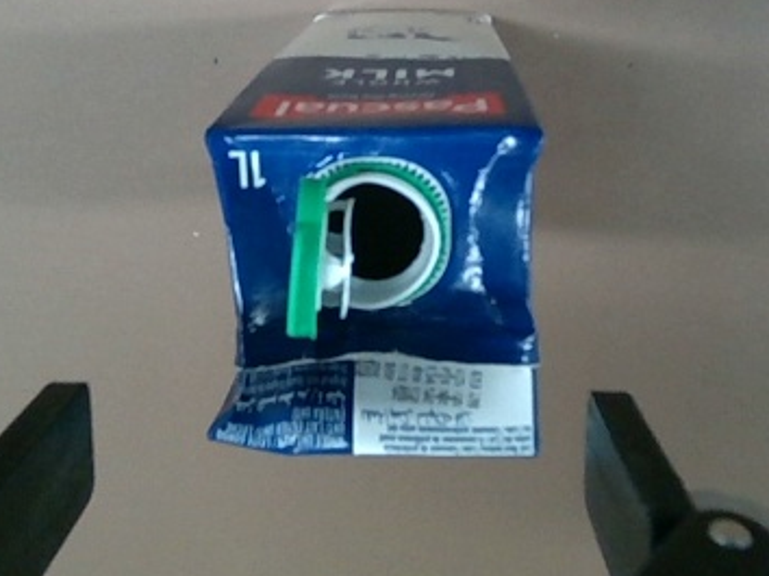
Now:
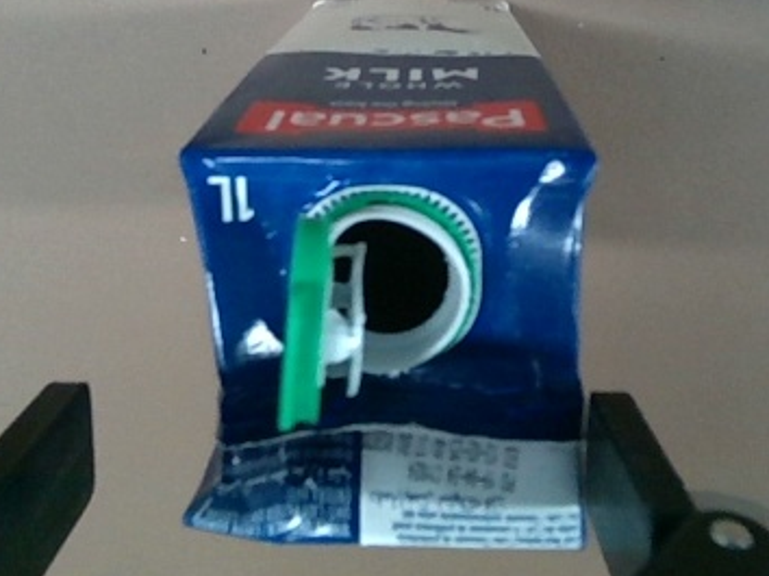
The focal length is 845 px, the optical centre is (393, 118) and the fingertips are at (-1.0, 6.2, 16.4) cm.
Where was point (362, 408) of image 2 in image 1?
[353, 340]
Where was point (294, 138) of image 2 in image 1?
[298, 121]
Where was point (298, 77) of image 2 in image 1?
[302, 76]
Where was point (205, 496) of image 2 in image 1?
[225, 414]
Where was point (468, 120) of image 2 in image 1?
[441, 107]
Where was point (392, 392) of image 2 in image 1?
[378, 326]
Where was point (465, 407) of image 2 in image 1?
[438, 337]
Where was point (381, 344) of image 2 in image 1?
[368, 287]
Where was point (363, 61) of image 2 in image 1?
[357, 64]
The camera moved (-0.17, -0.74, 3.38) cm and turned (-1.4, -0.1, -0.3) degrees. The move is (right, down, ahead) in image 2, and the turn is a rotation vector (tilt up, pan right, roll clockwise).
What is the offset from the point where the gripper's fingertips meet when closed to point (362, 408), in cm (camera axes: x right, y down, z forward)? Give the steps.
Match in image 1: (353, 340)
Lens distortion: small
Without the rotation = (353, 340) rotated by (1.4, 0.1, 0.3) degrees = (354, 318)
Disparity in y = 318 - 408 = -90 px
Pixels from centre = 318 - 118 = 200 px
Depth = (focal length * move down - pixels from centre * move ahead) / disparity = (845 * (-0.74) - 200 * 3.38) / (-90) = (-625.3 - 676) / (-90) = -1301.3 / (-90) = 14.5 cm
Right of the camera = (x - centre x) * depth / focal length = (362 - 393) * 14.5 / 845 = -0.5 cm
Down from the camera = (y - centre y) * depth / focal length = (408 - 118) * 14.5 / 845 = 5.0 cm
Offset = (right, down, depth) - fingertips = (-0.5, 5.0, 14.5) - (-1.0, 6.2, 16.4) = (0.5, -1.2, -1.9) cm
Between the fingers? maybe
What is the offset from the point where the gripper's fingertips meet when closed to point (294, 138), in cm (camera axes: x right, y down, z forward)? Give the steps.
Match in image 1: (298, 121)
Lens distortion: small
Without the rotation = (298, 121) rotated by (1.4, 0.1, 0.3) degrees = (300, 100)
Disparity in y = 100 - 138 = -38 px
Pixels from centre = 100 - 118 = -18 px
Depth = (focal length * move down - pixels from centre * move ahead) / disparity = (845 * (-0.74) - (-18) * 3.38) / (-38) = (-625.3 - (-60.84)) / (-38) = -564.46 / (-38) = 14.9 cm
Right of the camera = (x - centre x) * depth / focal length = (294 - 393) * 14.9 / 845 = -1.7 cm
Down from the camera = (y - centre y) * depth / focal length = (138 - 118) * 14.9 / 845 = 0.4 cm
Offset = (right, down, depth) - fingertips = (-1.7, 0.4, 14.9) - (-1.0, 6.2, 16.4) = (-0.7, -5.8, -1.5) cm
Between the fingers? no
